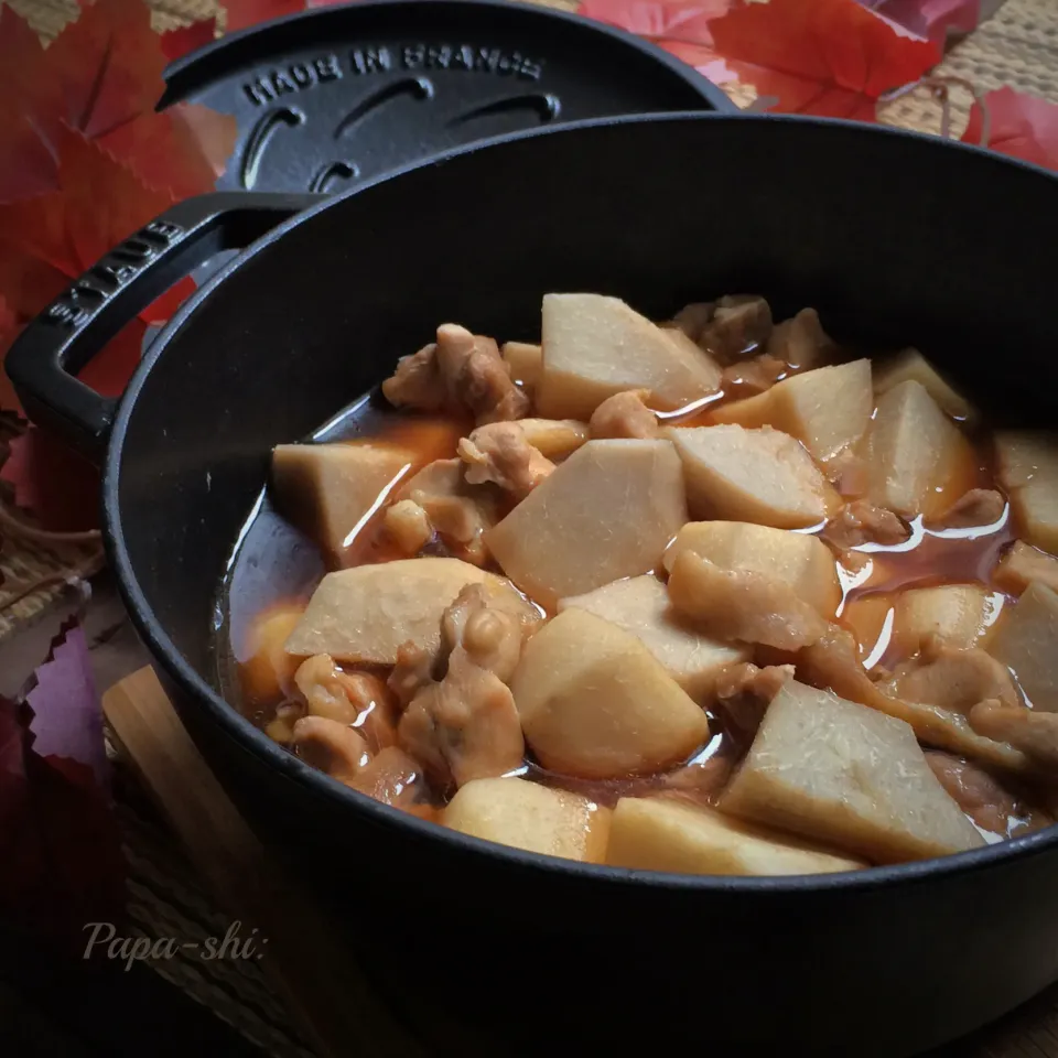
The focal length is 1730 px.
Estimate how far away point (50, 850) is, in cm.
40.1
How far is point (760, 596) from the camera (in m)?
0.39
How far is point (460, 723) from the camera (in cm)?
37.1
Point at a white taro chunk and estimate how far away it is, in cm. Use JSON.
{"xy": [845, 781], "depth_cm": 34.4}
